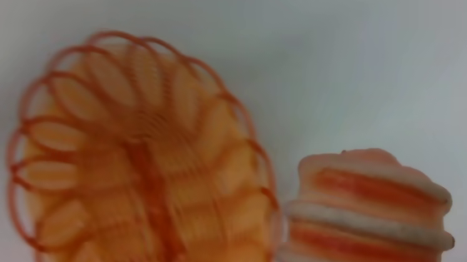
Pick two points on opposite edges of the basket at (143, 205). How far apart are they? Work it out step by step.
Actual size: about 15.8 cm
Opposite edges: (10, 176), (273, 176)
Apparent size = 273 - 10 = 263 px
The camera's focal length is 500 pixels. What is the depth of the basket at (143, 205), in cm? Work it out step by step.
Depth = focal length * actual size / apparent size = 500 * 15.8 / 263 = 30.0 cm
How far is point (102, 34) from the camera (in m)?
0.338
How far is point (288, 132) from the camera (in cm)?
32.3
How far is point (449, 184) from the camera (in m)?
0.318
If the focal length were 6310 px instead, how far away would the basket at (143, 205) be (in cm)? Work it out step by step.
Depth = focal length * actual size / apparent size = 6310 * 15.8 / 263 = 379.1 cm
